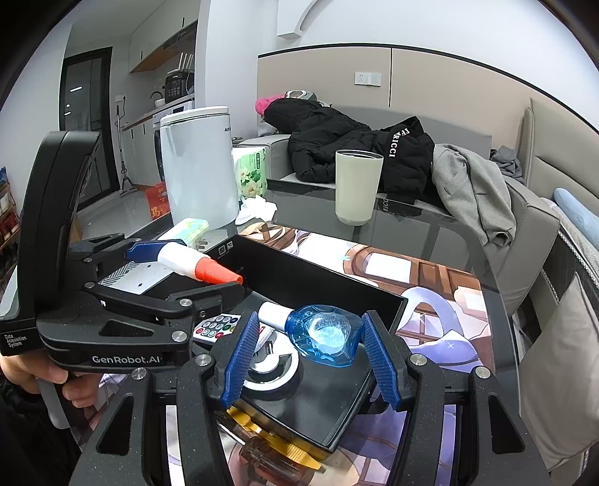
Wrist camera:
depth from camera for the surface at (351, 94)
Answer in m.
~1.173 meters.
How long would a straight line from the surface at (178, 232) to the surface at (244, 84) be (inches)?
~63.6 inches.
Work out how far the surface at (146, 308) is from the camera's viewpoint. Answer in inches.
~3.6 inches.
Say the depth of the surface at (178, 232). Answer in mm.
~303 millimeters.
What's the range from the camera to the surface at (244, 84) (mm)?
~1280 millimeters.
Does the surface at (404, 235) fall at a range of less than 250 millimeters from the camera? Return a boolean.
False
